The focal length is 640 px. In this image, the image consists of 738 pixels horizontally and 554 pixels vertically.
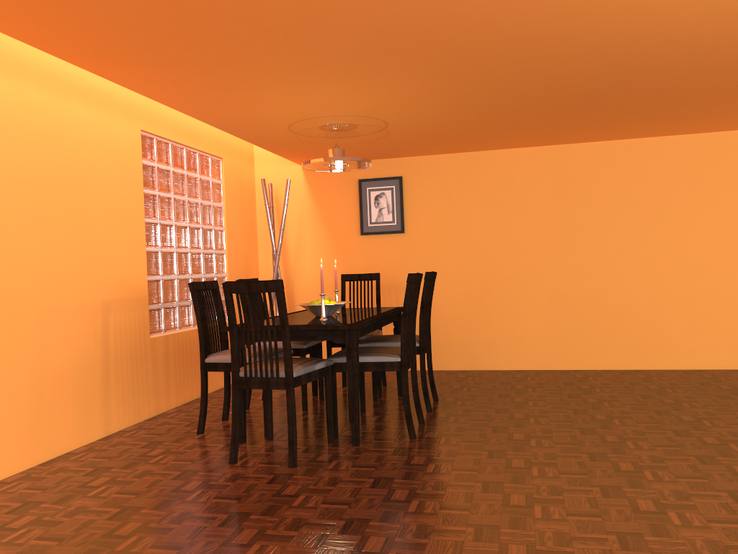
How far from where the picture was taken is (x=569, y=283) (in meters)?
4.86

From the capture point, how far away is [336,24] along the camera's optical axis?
2.31 m

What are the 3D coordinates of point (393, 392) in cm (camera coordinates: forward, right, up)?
(428, 16, -77)

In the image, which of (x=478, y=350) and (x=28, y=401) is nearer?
(x=28, y=401)

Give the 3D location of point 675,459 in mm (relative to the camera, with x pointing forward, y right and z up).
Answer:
(2622, 1258, -746)

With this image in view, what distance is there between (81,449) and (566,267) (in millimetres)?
3505

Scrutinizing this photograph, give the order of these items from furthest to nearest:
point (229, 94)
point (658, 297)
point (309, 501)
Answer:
point (658, 297)
point (229, 94)
point (309, 501)

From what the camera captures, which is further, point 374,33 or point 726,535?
point 374,33

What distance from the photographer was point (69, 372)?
314 centimetres

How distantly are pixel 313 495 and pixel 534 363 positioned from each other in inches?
117

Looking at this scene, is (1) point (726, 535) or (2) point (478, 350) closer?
(1) point (726, 535)

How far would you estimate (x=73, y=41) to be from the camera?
236 cm

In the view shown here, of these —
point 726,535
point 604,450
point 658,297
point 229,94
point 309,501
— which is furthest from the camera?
point 658,297

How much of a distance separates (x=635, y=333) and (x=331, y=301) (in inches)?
99.3

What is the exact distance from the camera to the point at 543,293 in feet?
16.1

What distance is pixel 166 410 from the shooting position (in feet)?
13.0

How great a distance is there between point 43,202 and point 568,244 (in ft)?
11.7

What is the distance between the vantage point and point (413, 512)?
216 cm

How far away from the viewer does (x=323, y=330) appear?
3.03 meters

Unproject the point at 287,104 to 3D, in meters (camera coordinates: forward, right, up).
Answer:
(3.38, -0.43, 0.91)

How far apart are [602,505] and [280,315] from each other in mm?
1429

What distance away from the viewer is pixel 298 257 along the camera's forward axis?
17.6 ft

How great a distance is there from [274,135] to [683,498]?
3.07 meters
